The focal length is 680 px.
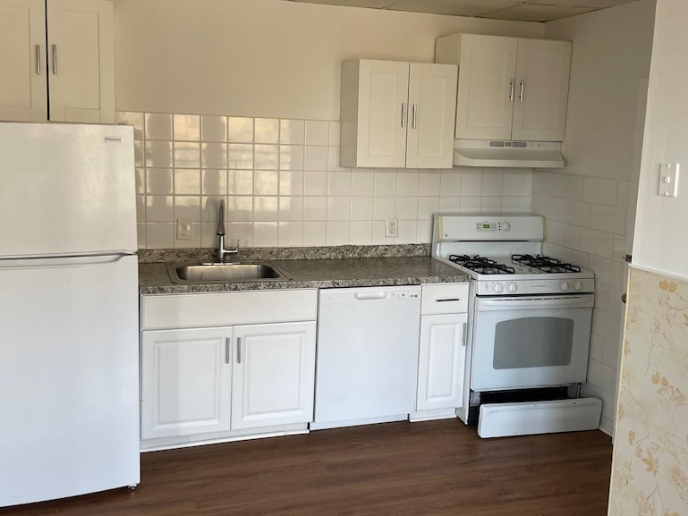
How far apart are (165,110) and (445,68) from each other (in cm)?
157

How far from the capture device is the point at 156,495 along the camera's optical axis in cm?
301

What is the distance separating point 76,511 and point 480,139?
112 inches

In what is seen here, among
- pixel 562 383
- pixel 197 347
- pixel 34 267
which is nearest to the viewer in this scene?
pixel 34 267

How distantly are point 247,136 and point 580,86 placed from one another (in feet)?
6.38

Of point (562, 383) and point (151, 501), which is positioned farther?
point (562, 383)

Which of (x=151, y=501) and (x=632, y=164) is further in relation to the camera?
(x=632, y=164)

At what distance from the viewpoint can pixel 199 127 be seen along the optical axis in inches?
147

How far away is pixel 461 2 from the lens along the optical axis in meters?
3.69

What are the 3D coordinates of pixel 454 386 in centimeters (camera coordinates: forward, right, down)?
(386, 62, 72)

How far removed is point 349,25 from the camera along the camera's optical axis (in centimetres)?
392

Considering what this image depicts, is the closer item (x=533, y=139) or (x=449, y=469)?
(x=449, y=469)

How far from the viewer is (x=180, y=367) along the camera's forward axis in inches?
130

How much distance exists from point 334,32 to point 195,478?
251 centimetres

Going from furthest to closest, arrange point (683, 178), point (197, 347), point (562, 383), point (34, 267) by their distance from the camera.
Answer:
1. point (562, 383)
2. point (197, 347)
3. point (34, 267)
4. point (683, 178)

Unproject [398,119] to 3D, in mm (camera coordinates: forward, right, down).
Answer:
(3816, 304, -775)

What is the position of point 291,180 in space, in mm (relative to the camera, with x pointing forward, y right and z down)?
(3965, -307, -453)

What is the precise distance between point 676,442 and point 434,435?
5.15ft

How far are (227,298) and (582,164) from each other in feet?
7.15

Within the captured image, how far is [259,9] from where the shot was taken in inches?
148

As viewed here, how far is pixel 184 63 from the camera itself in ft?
12.0

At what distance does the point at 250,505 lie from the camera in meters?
2.97

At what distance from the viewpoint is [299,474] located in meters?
3.25
